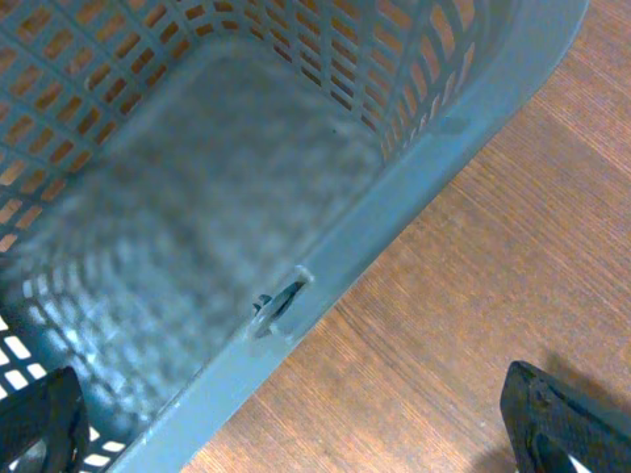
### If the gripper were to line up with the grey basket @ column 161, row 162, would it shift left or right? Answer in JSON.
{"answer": "left"}

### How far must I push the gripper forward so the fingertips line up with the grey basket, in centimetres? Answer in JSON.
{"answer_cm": 33}

